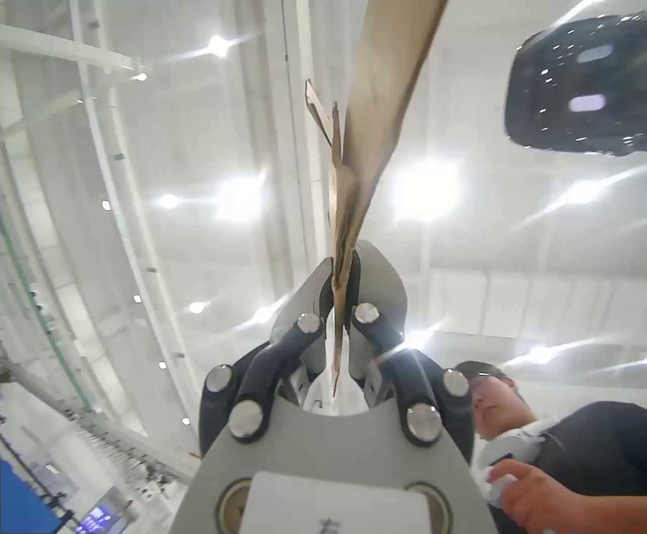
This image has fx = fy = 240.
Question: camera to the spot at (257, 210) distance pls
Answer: about 4010 mm

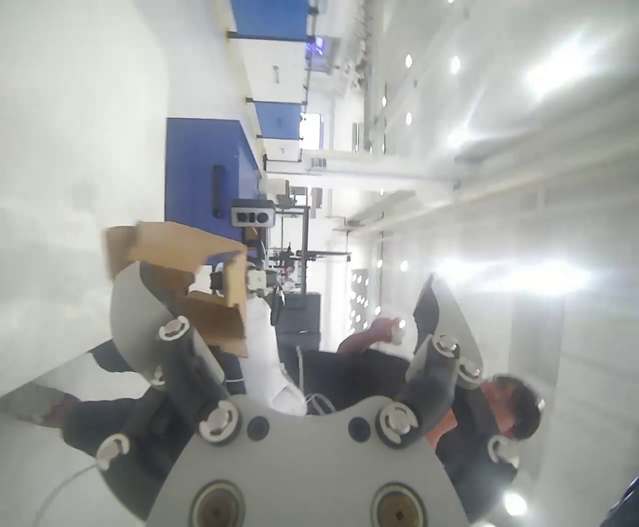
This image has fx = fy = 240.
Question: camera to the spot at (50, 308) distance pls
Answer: about 273 mm

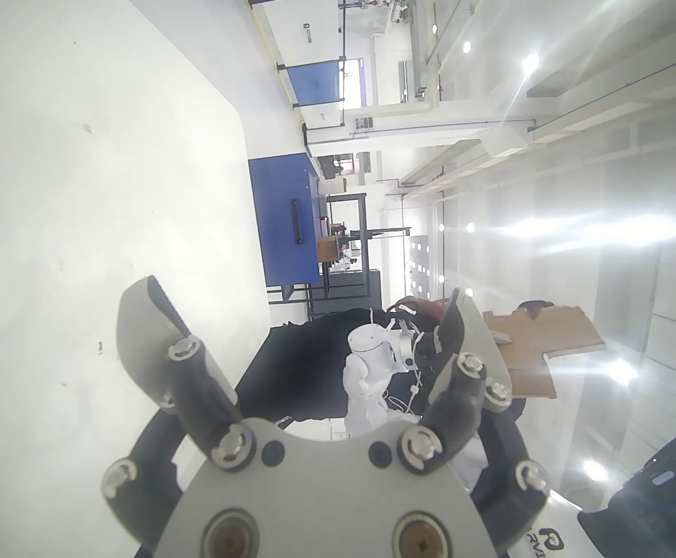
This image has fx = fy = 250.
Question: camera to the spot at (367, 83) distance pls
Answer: about 5655 mm

